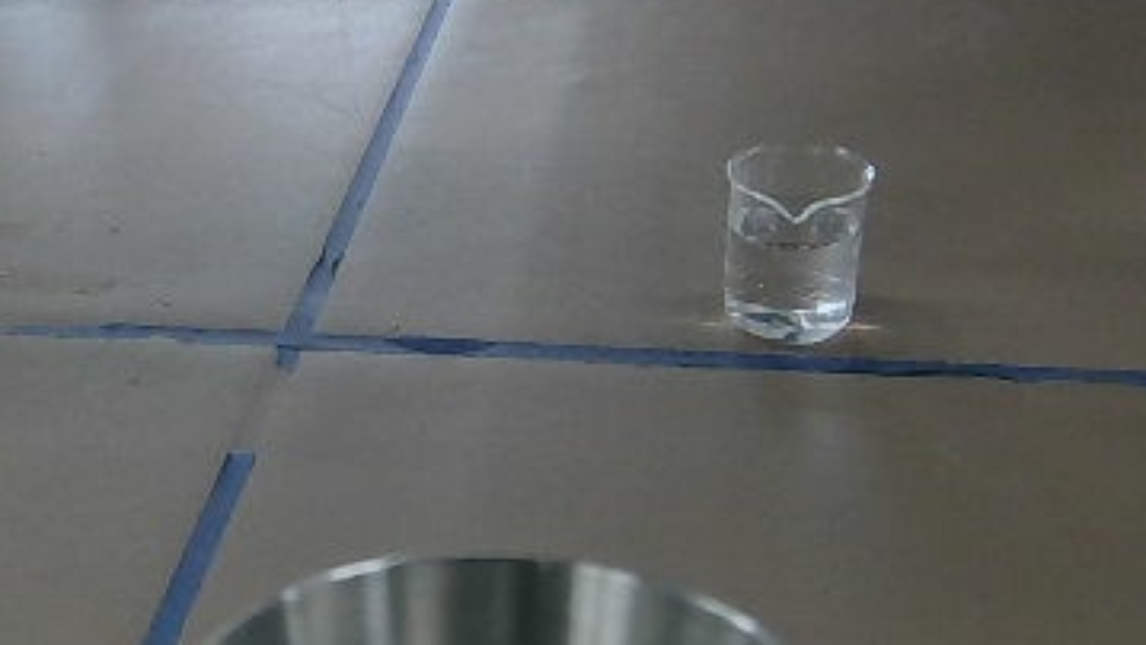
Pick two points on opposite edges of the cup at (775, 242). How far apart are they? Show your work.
Actual size ≈ 4.5 cm
Edge pixels: (729, 241), (860, 245)
Size in pixels = √((860 − 729)² + (245 − 241)²) = 131 px
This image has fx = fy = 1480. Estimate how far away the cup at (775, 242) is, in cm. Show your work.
Distance from the camera = focal length × actual size / size in pixels = 1480 × 4.5 / 131 = 50.8 cm
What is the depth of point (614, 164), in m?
0.666
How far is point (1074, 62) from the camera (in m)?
0.719
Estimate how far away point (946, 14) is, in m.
0.781
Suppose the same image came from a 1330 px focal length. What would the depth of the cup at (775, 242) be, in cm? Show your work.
Distance from the camera = focal length × actual size / size in pixels = 1330 × 4.5 / 131 = 45.7 cm
